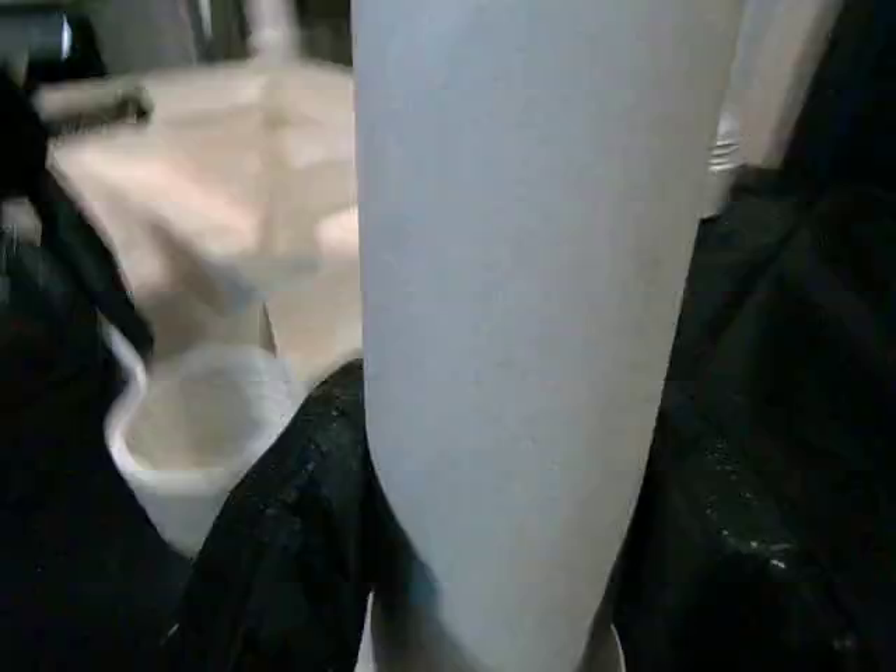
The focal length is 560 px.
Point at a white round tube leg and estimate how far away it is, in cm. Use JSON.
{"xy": [536, 133], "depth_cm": 4.5}
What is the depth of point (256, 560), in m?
0.051
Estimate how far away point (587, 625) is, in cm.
7.3
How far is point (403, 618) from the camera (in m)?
0.074
